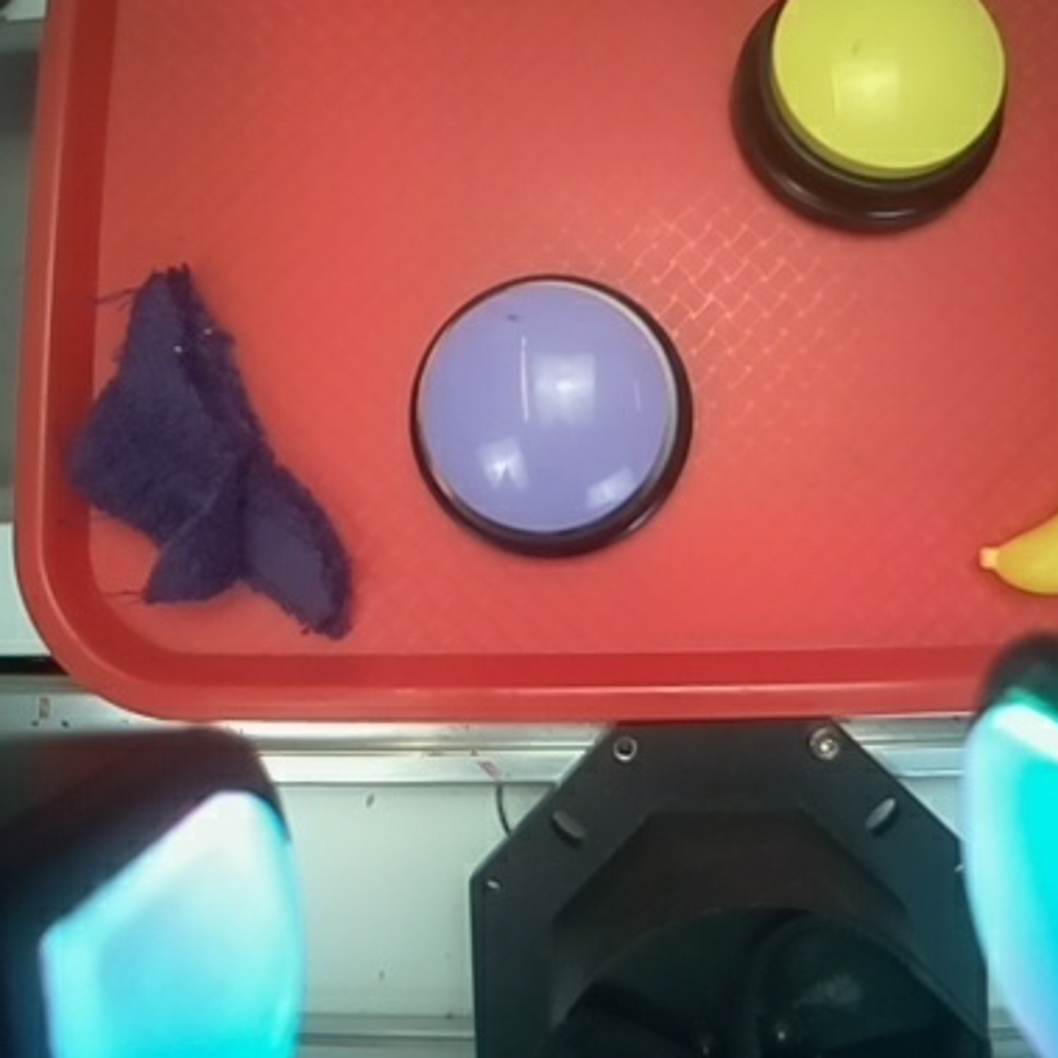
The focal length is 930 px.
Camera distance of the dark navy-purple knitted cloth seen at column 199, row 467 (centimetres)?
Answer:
27.5 centimetres.
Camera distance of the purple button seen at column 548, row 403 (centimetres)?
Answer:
26.1 centimetres.
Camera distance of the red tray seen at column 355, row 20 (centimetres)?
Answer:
30.6 centimetres.
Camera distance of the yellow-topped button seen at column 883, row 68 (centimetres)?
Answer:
26.8 centimetres.
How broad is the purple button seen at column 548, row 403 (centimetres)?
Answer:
7.7 centimetres.
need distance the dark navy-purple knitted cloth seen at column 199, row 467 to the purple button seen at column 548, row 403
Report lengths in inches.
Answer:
4.3 inches.
